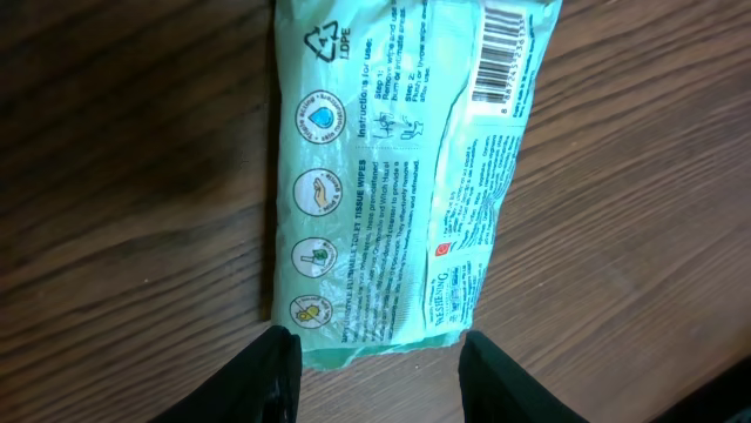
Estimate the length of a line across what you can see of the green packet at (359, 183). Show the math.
True size: about 7.1 cm
Endpoints: (279, 183), (509, 184)
Size in the image = sqrt((509 - 279)^2 + (184 - 183)^2) = 230 px
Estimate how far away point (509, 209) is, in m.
0.158
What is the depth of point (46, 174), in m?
0.094
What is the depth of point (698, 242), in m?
0.229
